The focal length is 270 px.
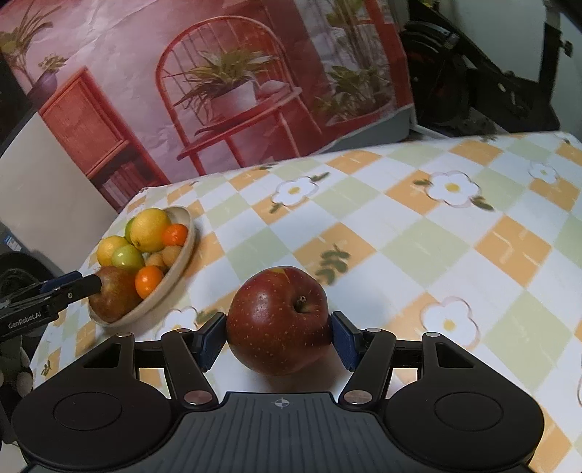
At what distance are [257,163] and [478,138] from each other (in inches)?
29.22

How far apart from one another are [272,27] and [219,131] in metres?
0.395

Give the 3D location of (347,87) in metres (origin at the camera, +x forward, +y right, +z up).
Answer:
(0.837, 0.253, 0.609)

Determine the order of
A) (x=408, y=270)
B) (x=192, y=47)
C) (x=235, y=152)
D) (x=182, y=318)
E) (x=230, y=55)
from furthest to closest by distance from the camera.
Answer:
(x=235, y=152) > (x=230, y=55) > (x=192, y=47) > (x=182, y=318) > (x=408, y=270)

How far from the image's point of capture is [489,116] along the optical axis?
2.420 feet

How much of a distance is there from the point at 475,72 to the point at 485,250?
101.1 centimetres

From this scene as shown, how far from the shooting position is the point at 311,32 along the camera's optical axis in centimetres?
67.5

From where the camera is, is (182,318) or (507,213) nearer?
(507,213)

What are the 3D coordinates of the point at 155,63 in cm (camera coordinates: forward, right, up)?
(58.2, -35.4, 54.8)

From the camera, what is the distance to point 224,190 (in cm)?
40.1

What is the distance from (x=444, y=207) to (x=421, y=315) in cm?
11.1

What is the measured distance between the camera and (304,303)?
0.426ft

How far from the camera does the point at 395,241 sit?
0.212 meters

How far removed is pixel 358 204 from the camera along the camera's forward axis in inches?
10.25

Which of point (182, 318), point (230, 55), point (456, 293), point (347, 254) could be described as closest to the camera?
point (456, 293)

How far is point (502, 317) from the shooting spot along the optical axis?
0.131 meters

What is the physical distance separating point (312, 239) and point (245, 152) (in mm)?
704

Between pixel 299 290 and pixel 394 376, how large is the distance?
78 millimetres

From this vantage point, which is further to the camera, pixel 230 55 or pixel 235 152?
pixel 235 152

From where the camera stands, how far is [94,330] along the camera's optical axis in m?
0.310

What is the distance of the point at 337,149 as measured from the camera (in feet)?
3.222

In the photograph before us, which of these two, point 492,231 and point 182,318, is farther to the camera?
point 182,318

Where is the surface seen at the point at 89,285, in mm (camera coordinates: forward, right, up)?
(218, -184, -31)
